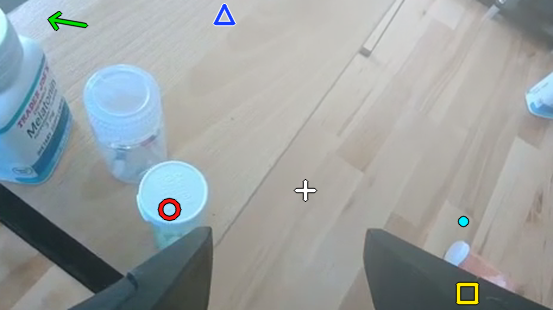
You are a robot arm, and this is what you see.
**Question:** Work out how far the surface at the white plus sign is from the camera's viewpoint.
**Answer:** 390 millimeters.

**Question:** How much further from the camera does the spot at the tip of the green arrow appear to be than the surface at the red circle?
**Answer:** 106 millimeters.

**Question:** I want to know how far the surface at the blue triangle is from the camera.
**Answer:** 278 millimeters.

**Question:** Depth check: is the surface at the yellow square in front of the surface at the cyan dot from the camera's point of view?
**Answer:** Yes.

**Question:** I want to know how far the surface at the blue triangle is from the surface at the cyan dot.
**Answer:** 319 millimeters.

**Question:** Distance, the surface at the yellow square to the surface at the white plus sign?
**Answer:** 322 millimeters.

